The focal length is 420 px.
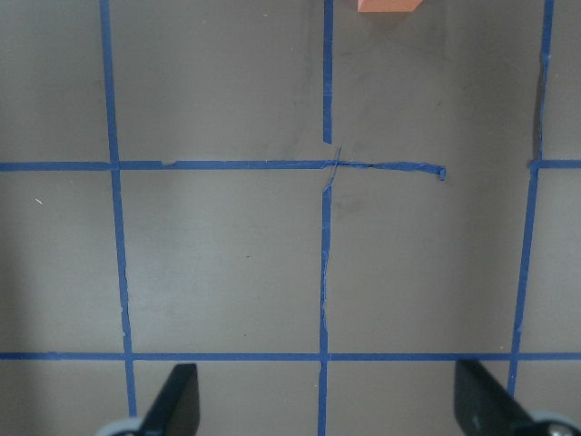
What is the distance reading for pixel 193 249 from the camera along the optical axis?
509 mm

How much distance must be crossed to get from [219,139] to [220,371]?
29.2 centimetres

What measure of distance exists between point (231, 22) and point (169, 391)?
0.431 m

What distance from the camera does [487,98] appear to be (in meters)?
0.474

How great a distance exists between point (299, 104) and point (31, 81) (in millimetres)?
304

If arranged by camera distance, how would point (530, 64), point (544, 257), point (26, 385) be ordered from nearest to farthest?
point (530, 64) < point (544, 257) < point (26, 385)

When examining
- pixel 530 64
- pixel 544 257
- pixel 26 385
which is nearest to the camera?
pixel 530 64

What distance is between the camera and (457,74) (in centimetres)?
46.9

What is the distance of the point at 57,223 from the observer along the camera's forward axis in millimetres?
504

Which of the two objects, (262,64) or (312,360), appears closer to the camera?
(262,64)

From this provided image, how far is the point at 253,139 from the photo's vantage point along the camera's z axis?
484 millimetres

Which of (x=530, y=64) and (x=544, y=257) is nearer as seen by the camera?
(x=530, y=64)

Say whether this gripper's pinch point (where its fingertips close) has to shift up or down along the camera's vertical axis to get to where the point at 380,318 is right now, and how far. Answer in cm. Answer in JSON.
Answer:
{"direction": "down", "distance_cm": 6.5}

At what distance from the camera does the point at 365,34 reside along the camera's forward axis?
0.463 metres

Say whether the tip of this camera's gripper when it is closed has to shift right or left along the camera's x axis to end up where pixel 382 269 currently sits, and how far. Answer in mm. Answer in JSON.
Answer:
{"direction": "right", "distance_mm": 98}

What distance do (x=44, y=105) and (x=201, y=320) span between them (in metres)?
0.311

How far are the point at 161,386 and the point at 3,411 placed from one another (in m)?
0.216

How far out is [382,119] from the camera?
1.572ft

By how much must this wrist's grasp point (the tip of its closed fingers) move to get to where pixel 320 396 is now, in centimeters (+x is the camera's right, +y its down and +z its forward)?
(2.4, 17.1, 38.3)

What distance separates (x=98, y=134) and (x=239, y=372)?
33.6 centimetres

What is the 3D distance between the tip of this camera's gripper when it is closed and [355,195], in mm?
351

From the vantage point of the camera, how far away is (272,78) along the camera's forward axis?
47.2 centimetres

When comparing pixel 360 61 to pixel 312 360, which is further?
pixel 312 360

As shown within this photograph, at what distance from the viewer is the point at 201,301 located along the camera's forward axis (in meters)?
0.521

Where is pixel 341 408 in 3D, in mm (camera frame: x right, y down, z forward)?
(65, 245, 546)

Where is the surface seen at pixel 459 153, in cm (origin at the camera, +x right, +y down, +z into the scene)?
(19.4, -7.6, 48.5)

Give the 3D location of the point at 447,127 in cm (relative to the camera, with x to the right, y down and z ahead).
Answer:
(17.7, -10.5, 48.0)
